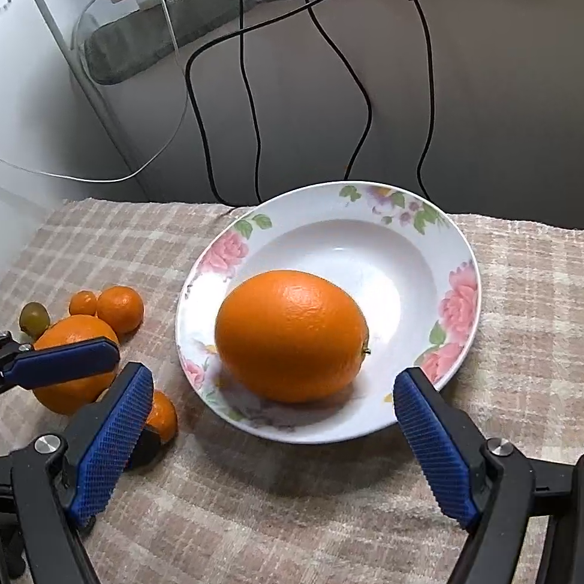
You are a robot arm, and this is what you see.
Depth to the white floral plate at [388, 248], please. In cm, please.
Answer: Approx. 22.9 cm.
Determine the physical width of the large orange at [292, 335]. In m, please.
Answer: Approx. 0.071 m.
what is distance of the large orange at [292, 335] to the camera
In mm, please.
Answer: Approx. 150 mm.
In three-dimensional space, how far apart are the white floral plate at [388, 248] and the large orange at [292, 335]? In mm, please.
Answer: Approx. 111 mm.
